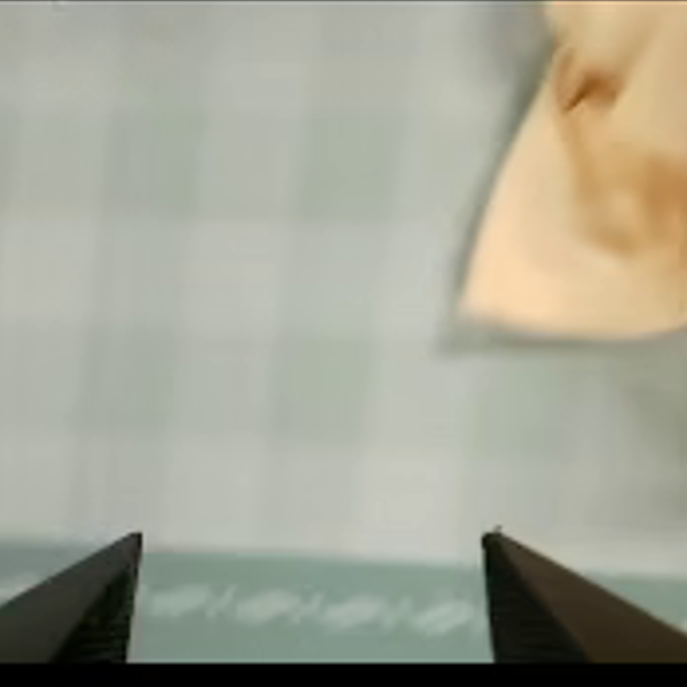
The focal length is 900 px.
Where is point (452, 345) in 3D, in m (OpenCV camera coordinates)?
(0.043, 0.001, 0.362)

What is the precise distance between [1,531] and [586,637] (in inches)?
11.51

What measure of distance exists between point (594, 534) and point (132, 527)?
185 millimetres

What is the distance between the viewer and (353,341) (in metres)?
0.365

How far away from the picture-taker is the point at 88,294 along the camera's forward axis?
37.4cm

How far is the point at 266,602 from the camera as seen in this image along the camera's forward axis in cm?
36.1

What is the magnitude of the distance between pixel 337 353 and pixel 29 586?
160 millimetres

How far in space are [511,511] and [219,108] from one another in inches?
7.93

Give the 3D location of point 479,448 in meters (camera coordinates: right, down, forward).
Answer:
(0.054, 0.042, 0.359)

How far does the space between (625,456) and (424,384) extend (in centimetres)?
8.2

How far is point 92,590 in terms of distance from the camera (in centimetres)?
15.8

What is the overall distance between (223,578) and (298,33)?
225 mm

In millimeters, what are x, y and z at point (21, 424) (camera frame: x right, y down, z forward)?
(-135, 34, 373)

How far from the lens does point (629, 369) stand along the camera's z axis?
0.356 m

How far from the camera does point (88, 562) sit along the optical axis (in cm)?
17.1

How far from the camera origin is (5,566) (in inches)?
14.52

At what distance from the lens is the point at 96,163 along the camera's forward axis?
377 mm

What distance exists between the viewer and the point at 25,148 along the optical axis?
380mm
